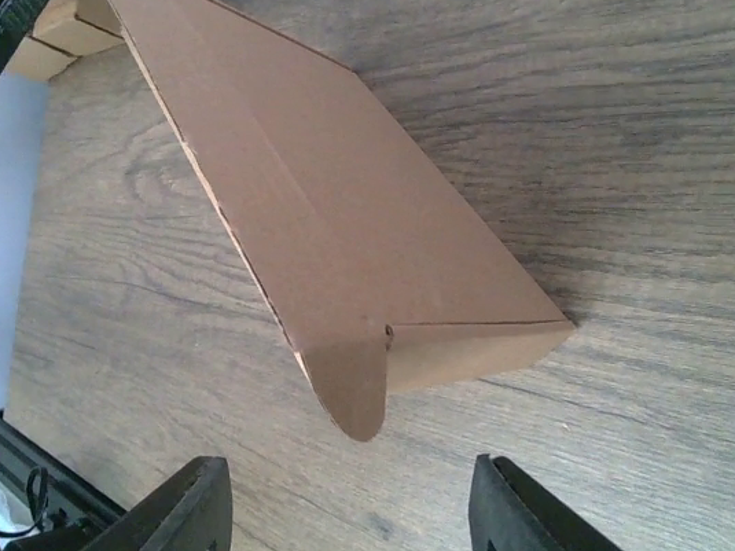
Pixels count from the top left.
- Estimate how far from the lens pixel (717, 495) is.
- Looks like 20.0 cm.
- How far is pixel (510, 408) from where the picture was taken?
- 24.9 cm or so.
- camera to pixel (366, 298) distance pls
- Looks like 14.3 cm.
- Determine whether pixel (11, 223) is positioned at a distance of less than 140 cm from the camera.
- yes
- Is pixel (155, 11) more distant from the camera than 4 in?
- yes
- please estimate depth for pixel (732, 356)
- I'd estimate 20.2 cm.
